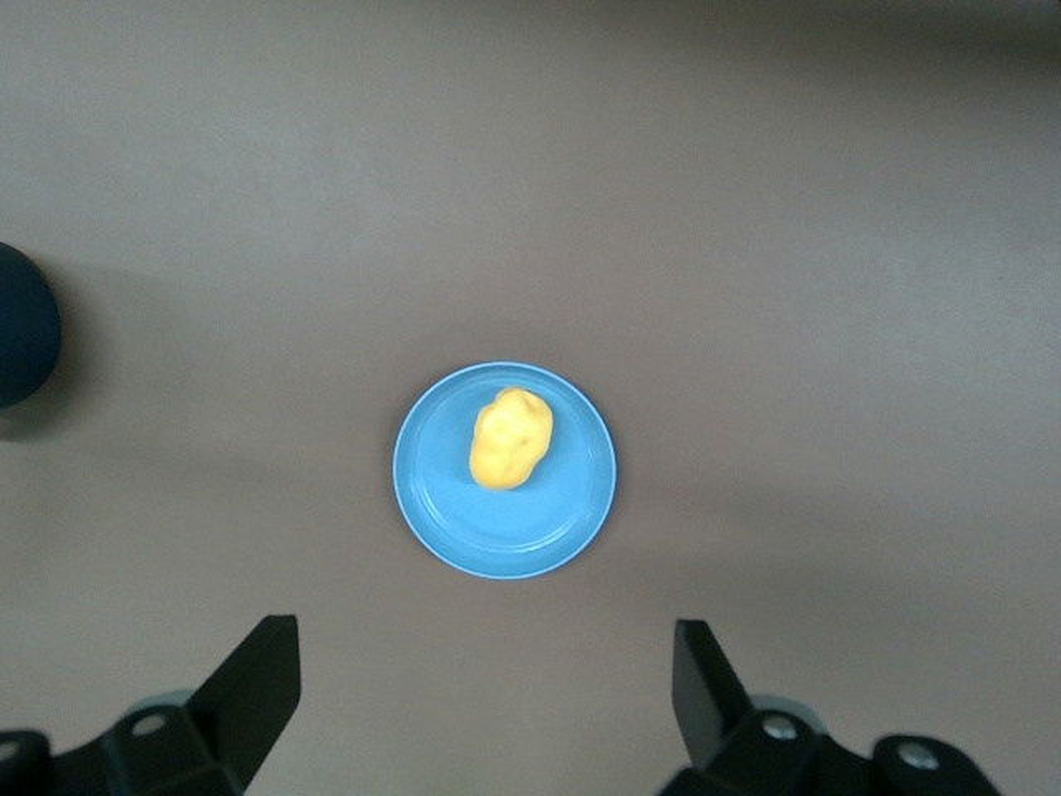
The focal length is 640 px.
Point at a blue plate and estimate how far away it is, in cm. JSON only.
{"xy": [521, 531], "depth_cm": 60.3}
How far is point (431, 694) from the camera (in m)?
0.63
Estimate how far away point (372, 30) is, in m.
0.55
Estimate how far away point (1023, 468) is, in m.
0.59
